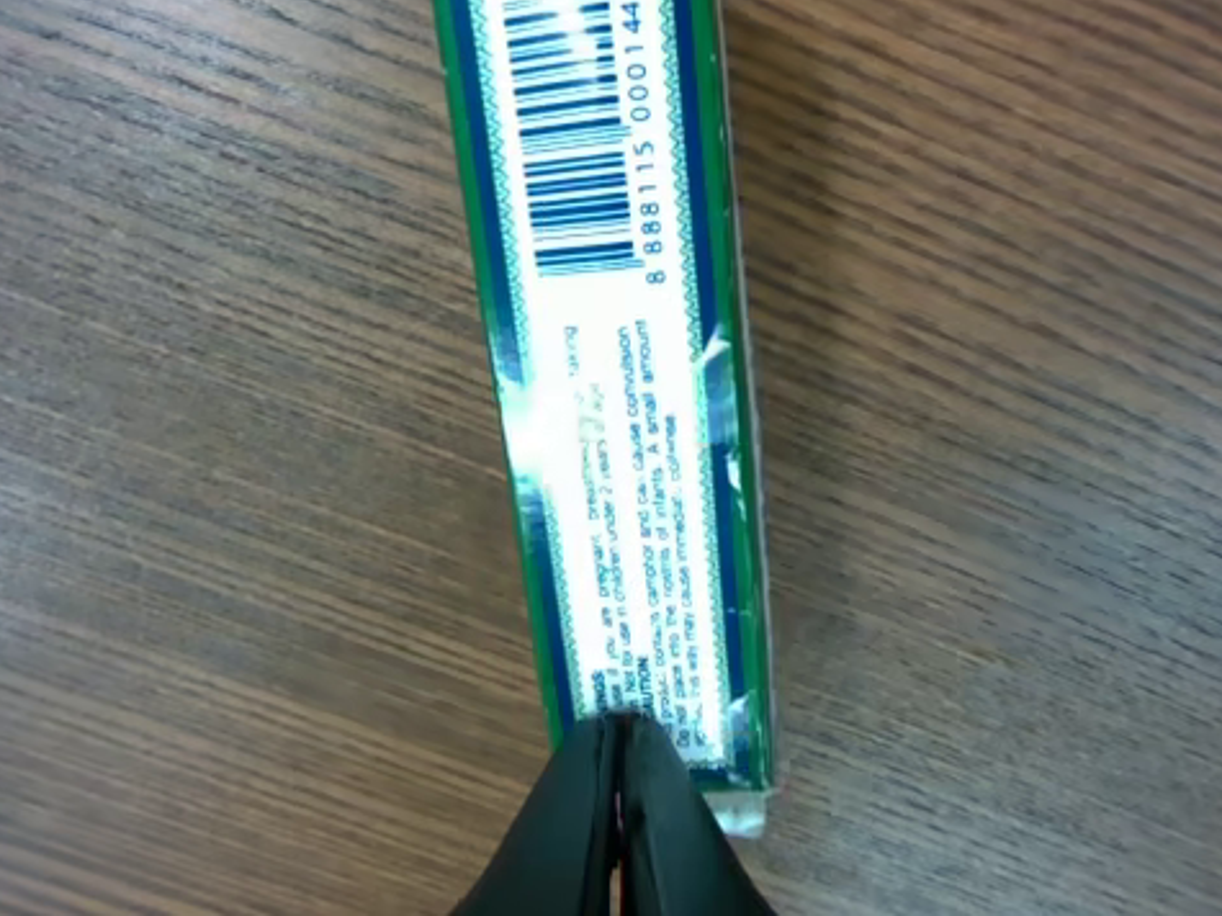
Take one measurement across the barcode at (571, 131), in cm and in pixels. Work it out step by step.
Real span: about 1.0 cm
Edges: (518, 137), (625, 127)
Apparent span = sqrt((625 - 518)^2 + (137 - 127)^2) = 107 px
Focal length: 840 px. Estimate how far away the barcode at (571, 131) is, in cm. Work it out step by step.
Depth = focal length * real span / apparent span = 840 * 1.0 / 107 = 7.9 cm
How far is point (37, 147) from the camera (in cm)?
10.9
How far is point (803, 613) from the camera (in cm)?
12.3
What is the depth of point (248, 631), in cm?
12.8
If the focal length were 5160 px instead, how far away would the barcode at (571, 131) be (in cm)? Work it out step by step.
Depth = focal length * real span / apparent span = 5160 * 1.0 / 107 = 48.2 cm
